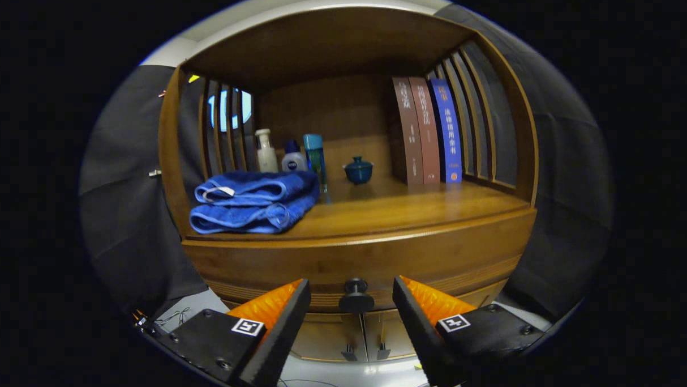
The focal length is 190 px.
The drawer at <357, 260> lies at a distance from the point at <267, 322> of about 12 centimetres.
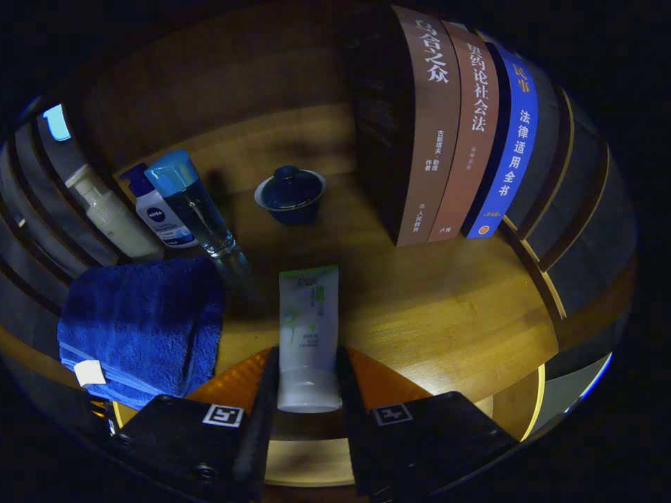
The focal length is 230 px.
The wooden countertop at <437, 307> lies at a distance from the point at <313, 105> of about 29 centimetres.
